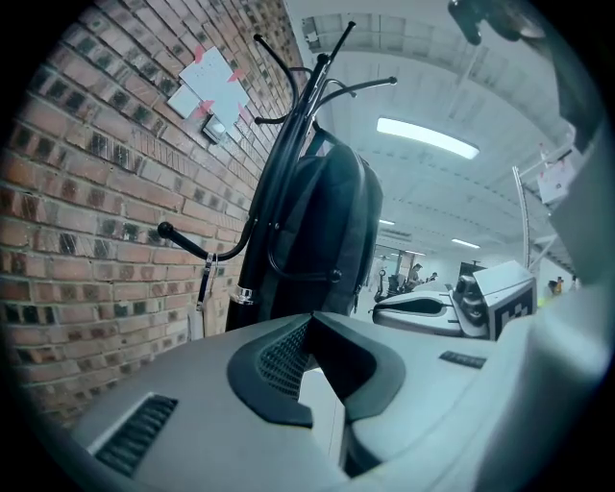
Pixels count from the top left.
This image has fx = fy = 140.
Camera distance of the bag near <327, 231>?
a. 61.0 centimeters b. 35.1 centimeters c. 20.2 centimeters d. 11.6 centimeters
c.
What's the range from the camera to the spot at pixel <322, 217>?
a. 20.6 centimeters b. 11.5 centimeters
a.
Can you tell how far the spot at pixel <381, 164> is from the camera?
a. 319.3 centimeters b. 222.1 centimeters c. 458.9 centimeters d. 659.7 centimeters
b.
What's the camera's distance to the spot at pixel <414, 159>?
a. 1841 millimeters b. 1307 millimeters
a.
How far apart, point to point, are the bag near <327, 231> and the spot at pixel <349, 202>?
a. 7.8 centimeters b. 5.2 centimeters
b.
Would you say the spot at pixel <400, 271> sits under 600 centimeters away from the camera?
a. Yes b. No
a.
